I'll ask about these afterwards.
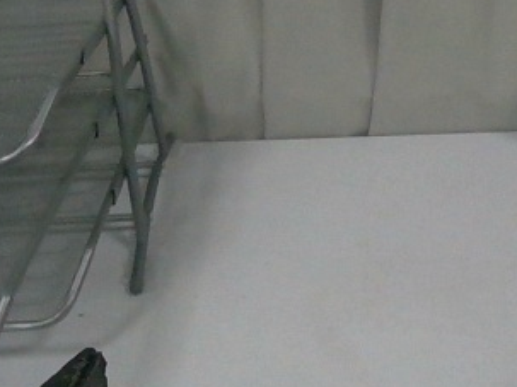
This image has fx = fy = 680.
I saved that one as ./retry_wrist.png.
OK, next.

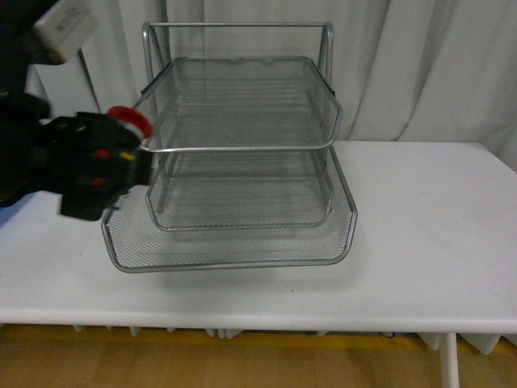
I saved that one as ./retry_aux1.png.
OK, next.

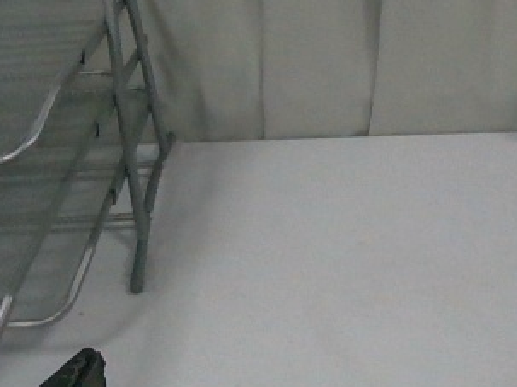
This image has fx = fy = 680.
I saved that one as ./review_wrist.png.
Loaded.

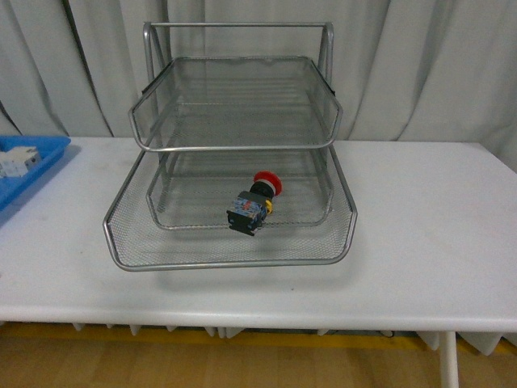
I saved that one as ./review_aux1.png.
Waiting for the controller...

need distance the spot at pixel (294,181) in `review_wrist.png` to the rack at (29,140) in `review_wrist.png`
12.8 inches

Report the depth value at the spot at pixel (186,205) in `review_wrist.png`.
26.1 inches

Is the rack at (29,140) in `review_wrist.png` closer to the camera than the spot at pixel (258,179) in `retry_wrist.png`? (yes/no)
yes

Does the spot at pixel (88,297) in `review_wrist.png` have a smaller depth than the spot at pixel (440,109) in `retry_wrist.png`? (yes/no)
yes

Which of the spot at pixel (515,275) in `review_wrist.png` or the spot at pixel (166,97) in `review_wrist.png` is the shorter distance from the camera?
the spot at pixel (515,275) in `review_wrist.png`

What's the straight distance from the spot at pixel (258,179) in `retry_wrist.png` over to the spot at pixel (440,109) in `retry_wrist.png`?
8.8 inches

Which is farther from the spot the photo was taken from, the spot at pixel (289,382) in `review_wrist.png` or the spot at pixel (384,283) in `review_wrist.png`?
the spot at pixel (384,283) in `review_wrist.png`

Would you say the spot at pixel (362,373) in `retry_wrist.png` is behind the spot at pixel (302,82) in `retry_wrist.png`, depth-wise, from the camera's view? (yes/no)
no

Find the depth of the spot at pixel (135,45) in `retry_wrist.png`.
25.4 inches

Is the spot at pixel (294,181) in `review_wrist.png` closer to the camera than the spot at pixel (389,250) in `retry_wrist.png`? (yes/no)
no

